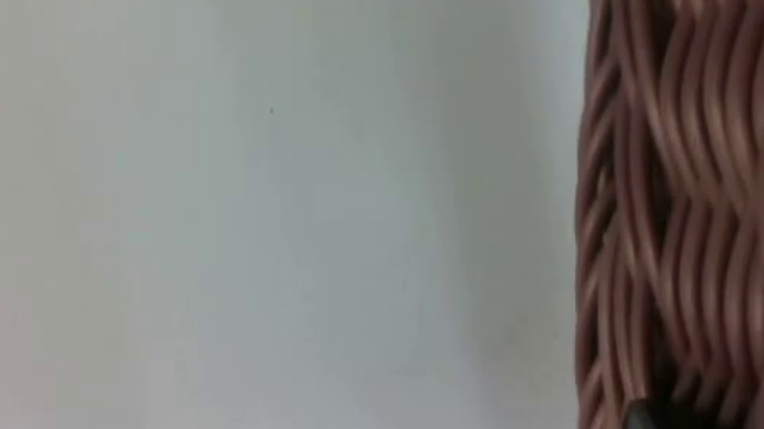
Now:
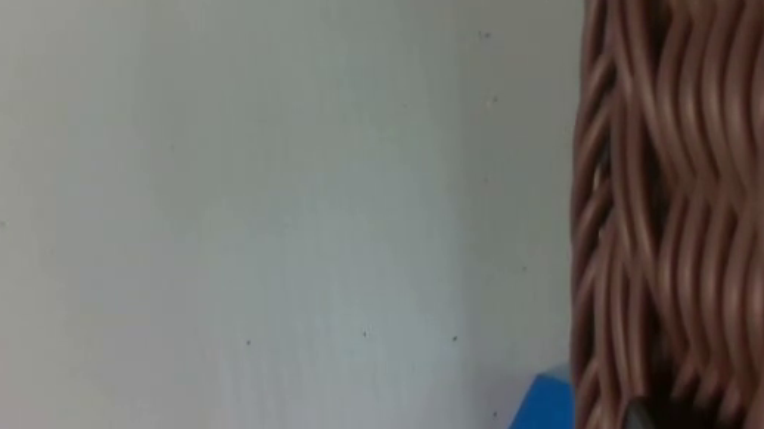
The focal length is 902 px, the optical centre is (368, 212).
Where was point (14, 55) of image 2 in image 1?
out of view
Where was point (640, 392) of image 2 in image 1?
on the gripper
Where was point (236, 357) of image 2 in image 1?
out of view
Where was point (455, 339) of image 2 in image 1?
out of view
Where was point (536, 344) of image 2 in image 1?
out of view
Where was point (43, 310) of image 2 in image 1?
out of view
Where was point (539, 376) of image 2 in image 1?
out of view
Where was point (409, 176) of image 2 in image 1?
out of view
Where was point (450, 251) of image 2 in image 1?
out of view
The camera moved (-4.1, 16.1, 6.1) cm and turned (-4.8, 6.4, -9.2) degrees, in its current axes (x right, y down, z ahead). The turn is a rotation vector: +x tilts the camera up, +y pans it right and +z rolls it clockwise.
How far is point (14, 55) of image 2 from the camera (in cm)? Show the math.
In image 1: out of view, so can't triangulate
Depth by eye: about 21.1 cm
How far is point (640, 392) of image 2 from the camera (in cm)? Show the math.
In image 1: it moves with the camera, so can't triangulate
Depth by eye: about 11.9 cm
